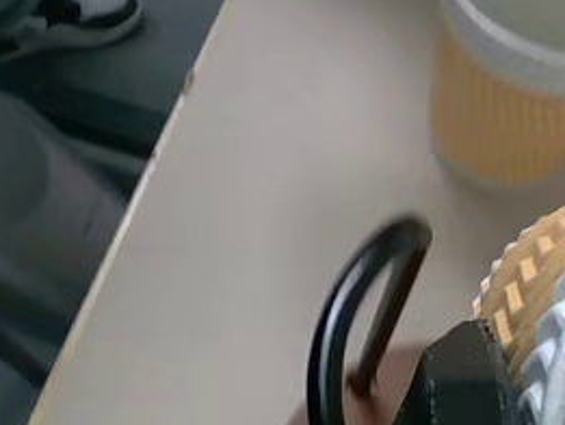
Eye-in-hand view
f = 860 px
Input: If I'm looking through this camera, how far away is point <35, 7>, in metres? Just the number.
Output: 1.225
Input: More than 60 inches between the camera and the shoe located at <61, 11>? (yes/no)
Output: no
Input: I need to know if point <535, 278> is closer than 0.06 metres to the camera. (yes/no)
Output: no
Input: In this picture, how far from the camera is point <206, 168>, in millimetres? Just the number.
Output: 312
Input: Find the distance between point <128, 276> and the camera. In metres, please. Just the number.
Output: 0.291
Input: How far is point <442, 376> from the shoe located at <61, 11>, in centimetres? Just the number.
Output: 124.7
